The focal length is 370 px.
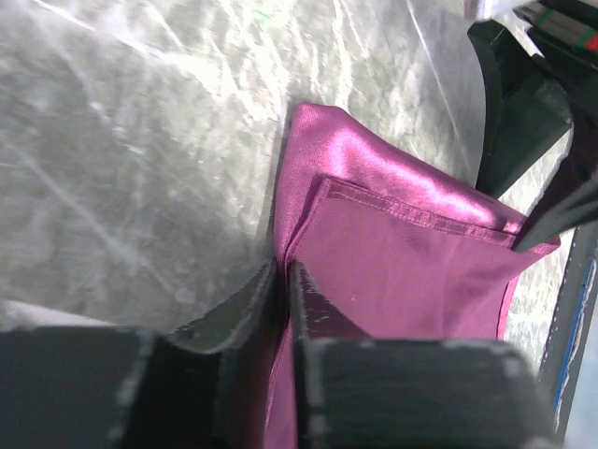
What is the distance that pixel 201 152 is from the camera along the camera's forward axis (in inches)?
5.15

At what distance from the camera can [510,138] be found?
211 millimetres

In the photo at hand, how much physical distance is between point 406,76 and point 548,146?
10.3cm

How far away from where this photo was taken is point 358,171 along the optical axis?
0.168 metres

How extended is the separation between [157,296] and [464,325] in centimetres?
21.2

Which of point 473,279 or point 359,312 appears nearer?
point 359,312

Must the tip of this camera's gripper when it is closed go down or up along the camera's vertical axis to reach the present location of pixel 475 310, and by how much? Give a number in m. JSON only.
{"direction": "down", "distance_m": 0.040}

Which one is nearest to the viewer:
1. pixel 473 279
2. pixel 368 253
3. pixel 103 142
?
pixel 103 142

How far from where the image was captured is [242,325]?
8.3cm

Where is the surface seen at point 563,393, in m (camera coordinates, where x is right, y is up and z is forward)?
(0.298, -0.186, 0.405)

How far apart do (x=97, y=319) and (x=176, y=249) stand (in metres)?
0.033

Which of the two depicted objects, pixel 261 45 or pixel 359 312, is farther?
pixel 359 312

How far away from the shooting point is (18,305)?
4.05 inches

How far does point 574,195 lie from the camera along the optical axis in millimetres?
176

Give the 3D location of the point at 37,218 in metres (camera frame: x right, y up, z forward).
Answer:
(-0.074, 0.002, 0.104)

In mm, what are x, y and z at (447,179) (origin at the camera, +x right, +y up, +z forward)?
(83, 26, 202)

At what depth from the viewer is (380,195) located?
7.07 inches

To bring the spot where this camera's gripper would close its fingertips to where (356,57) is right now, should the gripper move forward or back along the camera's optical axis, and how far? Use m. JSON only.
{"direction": "forward", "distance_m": 0.023}

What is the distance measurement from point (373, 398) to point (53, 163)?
0.366 ft

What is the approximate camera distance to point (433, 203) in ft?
0.654

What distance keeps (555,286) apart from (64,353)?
0.444 meters

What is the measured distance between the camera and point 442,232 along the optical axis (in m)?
0.215

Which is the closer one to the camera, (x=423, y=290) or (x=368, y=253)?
(x=368, y=253)

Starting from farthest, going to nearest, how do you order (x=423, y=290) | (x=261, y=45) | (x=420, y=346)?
(x=423, y=290) → (x=261, y=45) → (x=420, y=346)

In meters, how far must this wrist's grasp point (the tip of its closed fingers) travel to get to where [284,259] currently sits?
0.004

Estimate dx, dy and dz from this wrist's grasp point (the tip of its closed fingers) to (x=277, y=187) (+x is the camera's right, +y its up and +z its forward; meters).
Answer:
(-0.002, 0.034, 0.001)
